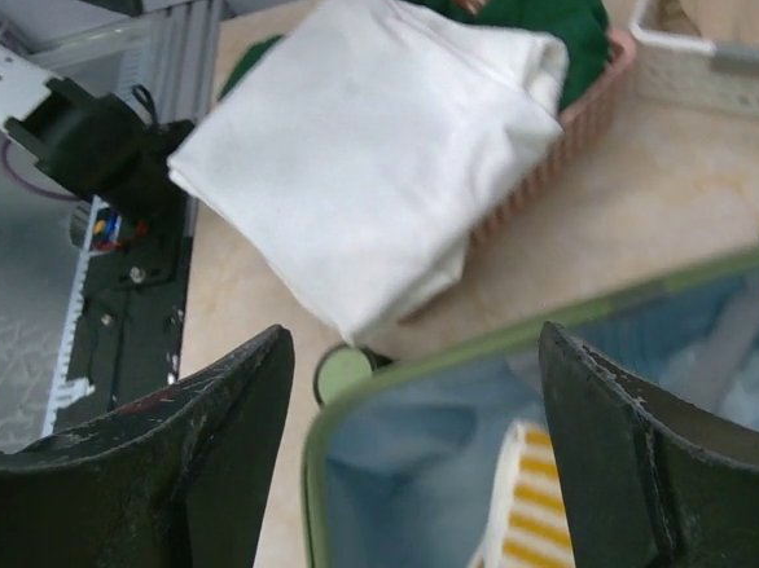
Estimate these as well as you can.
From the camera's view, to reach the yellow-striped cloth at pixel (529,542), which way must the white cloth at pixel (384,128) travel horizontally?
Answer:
right
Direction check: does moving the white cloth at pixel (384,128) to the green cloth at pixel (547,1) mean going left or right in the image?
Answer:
right
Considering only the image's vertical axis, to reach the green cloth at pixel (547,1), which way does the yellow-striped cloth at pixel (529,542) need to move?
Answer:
up
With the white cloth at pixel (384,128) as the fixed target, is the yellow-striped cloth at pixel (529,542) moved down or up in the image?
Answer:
up
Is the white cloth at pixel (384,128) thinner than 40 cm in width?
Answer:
yes
